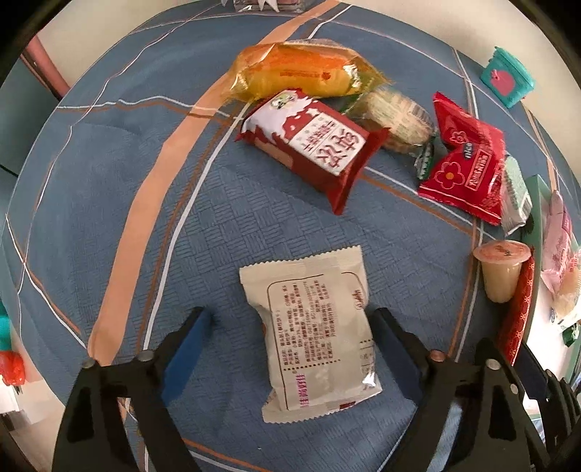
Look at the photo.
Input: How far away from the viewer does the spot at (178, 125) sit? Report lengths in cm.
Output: Somewhere near 13.4 centimeters.
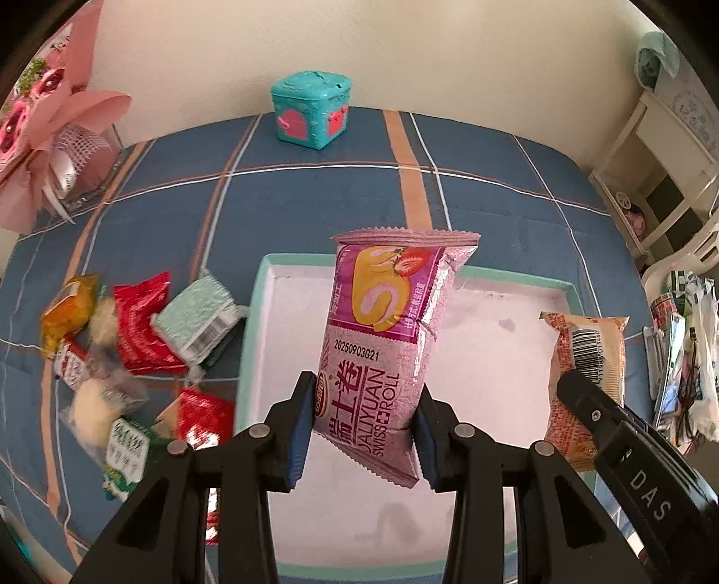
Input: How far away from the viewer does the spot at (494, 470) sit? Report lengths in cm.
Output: Somewhere near 5.9 centimeters.
